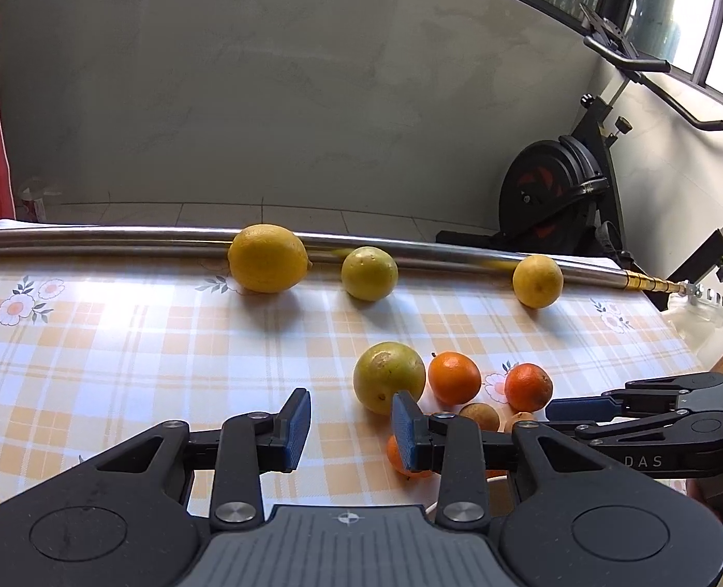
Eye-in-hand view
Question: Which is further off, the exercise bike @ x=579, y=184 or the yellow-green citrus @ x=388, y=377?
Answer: The exercise bike.

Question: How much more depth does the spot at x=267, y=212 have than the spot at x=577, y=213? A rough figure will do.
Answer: 292 mm.

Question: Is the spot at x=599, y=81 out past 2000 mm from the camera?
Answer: No.

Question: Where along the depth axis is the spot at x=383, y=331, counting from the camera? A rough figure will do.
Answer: 314 mm.

